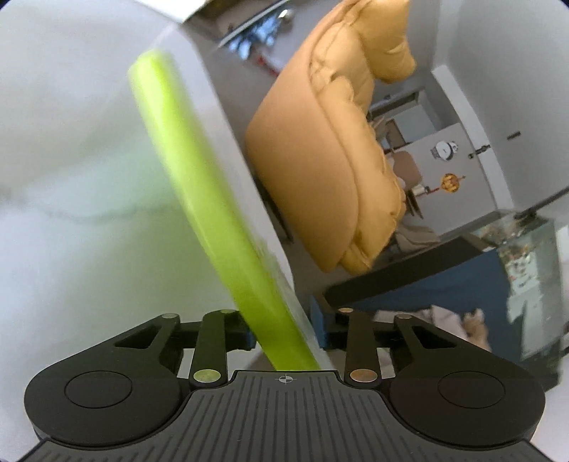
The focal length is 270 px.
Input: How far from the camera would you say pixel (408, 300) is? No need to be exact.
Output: 111 centimetres.
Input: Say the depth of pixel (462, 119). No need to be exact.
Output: 352 centimetres.
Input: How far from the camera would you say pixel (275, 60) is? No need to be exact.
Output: 229 centimetres.
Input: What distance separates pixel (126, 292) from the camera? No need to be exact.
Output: 17 centimetres.
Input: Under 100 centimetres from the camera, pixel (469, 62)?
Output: Nope.
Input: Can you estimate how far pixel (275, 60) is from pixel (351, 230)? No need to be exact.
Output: 244 centimetres.
